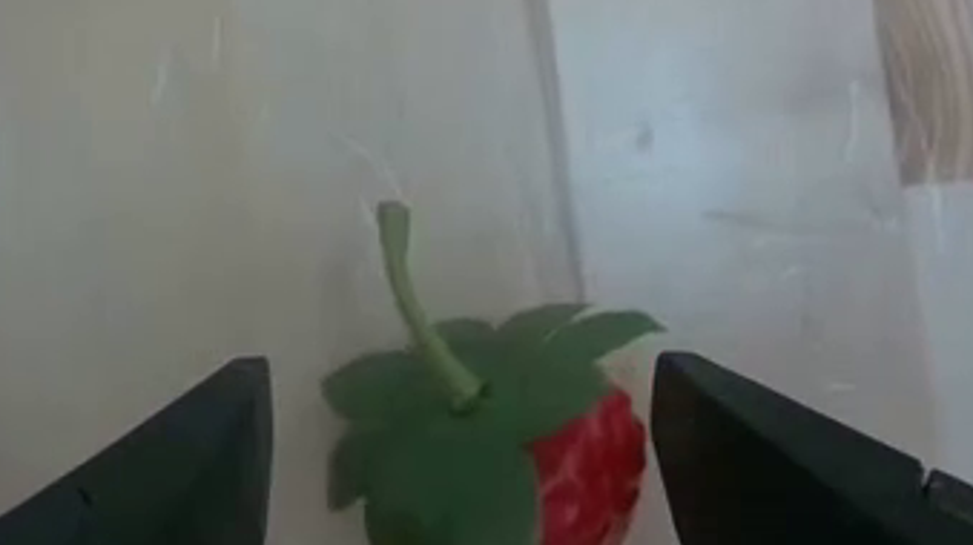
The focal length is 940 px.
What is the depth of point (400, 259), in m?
0.12
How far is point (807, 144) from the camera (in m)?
0.12
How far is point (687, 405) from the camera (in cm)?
9.5
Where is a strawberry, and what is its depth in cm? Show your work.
Pixel: (492, 451)
Edge pixels: (329, 377), (641, 475)
Size in pixels = √((641 − 329)² + (475 − 377)²) = 327 px
Physical size ≈ 4.0 cm
Depth = focal length × physical size / size in pixels = 940 × 4.0 / 327 = 11.5 cm
